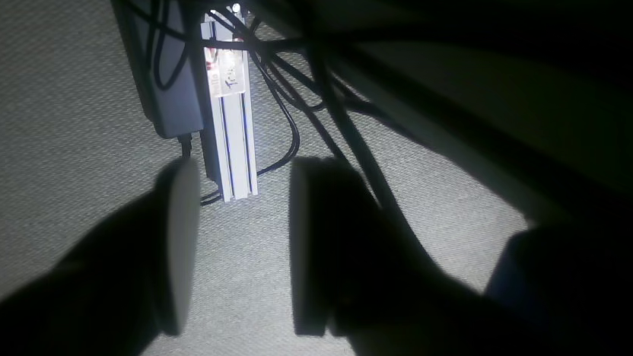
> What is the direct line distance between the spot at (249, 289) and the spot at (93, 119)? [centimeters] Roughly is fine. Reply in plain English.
Close to 49 cm.
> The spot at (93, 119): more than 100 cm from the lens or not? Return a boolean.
false
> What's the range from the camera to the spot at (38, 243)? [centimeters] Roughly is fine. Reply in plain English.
I'd estimate 63 cm.
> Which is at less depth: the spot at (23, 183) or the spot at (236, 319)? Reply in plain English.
Closer: the spot at (23, 183)
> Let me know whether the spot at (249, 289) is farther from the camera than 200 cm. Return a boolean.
false
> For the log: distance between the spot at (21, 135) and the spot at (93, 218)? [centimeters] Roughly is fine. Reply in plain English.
roughly 17 cm
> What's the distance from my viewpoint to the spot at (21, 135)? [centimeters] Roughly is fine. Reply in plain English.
It's about 54 cm away.
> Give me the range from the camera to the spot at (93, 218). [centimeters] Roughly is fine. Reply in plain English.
The spot at (93, 218) sits about 64 cm away.
